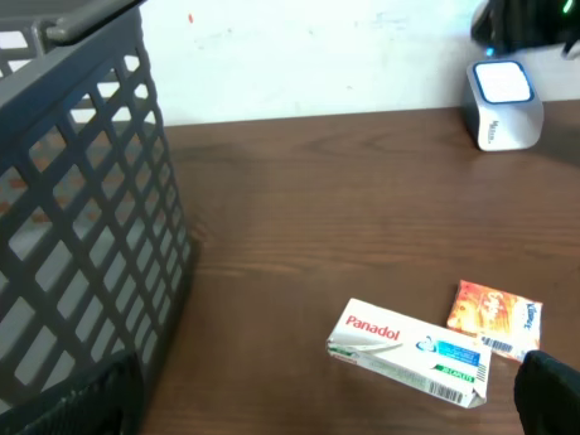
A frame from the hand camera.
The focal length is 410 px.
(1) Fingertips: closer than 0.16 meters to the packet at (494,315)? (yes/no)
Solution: No
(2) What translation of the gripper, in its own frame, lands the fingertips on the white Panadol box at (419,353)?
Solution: 0.074 meters right, 0.166 meters down and 0.182 meters forward
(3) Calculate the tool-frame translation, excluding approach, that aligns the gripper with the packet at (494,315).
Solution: 0.142 meters right and 0.149 meters down
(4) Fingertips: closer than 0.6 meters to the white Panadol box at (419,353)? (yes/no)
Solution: Yes
